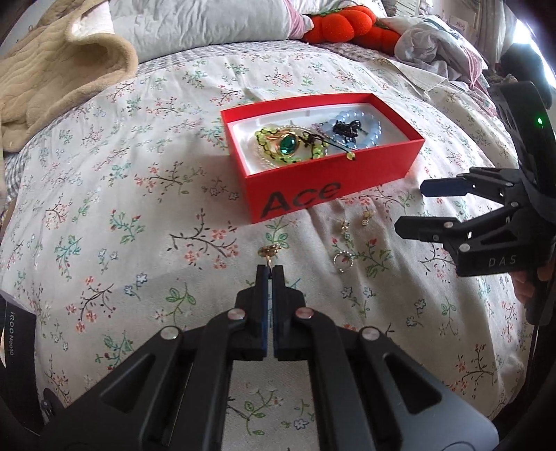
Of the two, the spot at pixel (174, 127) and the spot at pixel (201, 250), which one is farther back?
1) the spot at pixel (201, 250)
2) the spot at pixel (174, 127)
2
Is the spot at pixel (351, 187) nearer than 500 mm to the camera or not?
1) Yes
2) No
1
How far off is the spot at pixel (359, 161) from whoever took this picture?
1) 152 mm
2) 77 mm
1
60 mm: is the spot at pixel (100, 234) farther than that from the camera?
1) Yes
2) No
1
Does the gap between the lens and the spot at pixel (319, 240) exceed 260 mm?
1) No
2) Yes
1
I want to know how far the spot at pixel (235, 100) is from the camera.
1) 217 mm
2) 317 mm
2
